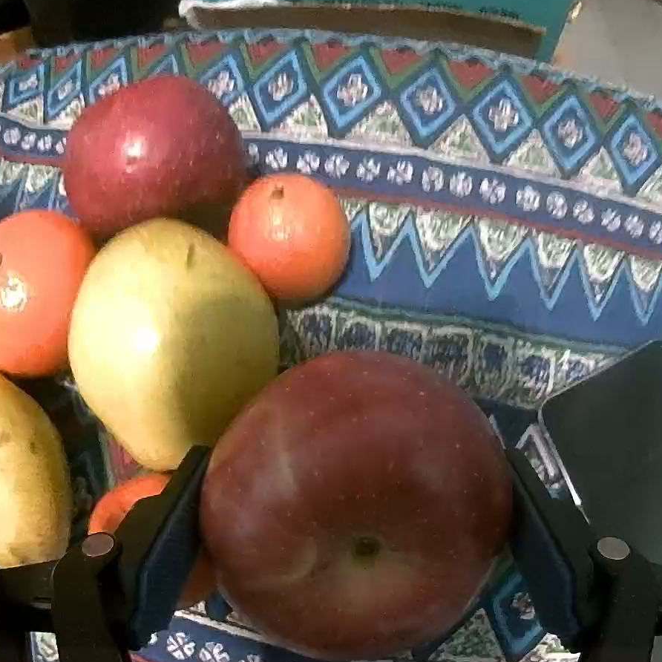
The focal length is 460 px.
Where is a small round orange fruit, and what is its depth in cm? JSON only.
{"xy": [290, 228], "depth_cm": 14.5}
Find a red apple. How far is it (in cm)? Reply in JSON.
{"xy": [356, 493], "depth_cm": 7.6}
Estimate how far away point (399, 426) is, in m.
0.080
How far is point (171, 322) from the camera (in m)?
0.113
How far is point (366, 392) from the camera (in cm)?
8.4
